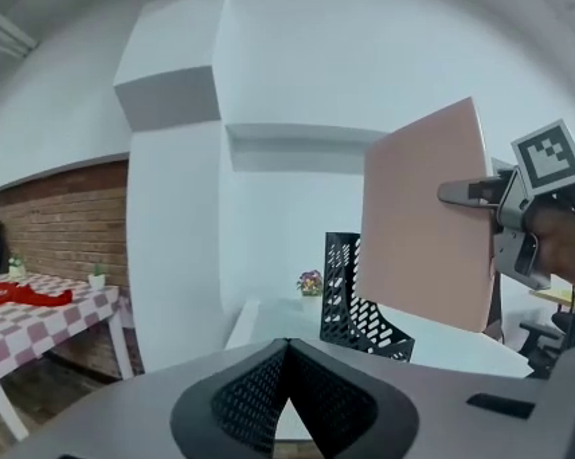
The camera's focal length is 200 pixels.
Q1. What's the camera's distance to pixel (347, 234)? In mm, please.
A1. 514

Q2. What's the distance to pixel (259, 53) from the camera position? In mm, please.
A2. 736

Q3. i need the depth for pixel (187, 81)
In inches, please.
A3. 23.1

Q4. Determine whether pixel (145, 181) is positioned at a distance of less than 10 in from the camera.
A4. No

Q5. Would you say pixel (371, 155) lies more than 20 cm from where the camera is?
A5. Yes

